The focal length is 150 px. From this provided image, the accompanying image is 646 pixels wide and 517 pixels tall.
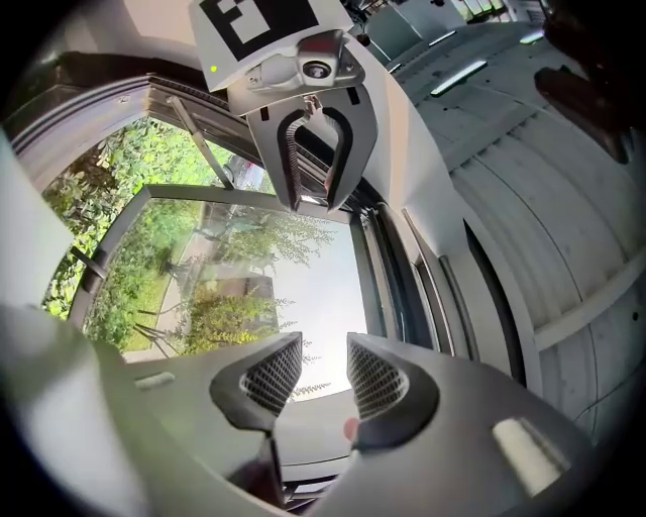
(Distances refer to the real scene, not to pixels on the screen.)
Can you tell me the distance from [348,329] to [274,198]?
1.398 ft

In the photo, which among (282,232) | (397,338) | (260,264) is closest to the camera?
(397,338)

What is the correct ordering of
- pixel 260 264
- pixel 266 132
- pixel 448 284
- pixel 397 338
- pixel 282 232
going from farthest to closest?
1. pixel 448 284
2. pixel 282 232
3. pixel 260 264
4. pixel 397 338
5. pixel 266 132

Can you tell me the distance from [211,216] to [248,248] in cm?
17.1

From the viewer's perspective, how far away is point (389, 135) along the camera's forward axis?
1.051ft

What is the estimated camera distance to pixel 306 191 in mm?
453

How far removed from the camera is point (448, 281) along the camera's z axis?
745 millimetres

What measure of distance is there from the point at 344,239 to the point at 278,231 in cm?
20.8

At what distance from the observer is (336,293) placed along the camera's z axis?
0.377 metres

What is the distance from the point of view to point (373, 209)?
49.2 centimetres

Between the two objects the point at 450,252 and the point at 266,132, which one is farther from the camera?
the point at 450,252

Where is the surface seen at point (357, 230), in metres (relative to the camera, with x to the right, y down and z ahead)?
(0.118, -0.091, 0.492)

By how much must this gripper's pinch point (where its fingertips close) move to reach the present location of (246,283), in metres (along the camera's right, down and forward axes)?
(-0.166, 0.004, 0.222)

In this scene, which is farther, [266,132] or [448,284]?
[448,284]

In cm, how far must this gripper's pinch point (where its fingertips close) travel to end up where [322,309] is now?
24.7

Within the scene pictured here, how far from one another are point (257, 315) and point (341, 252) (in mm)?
283

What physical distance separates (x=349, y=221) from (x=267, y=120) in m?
0.454

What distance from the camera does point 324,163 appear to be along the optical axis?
365 millimetres

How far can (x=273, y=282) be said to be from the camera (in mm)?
348

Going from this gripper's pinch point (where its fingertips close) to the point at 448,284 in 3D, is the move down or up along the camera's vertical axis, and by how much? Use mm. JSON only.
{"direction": "down", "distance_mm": 94}

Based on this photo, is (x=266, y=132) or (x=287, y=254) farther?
(x=287, y=254)

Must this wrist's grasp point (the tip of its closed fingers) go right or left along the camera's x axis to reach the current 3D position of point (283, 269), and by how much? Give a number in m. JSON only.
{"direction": "left", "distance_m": 0.090}

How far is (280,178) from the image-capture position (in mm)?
126

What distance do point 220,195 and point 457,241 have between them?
1.141 meters

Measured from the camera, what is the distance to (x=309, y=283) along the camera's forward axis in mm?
372

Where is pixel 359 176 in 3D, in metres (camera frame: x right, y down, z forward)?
(0.033, -0.072, 0.123)

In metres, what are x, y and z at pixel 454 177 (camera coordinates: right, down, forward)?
(1.391, -0.851, 1.190)
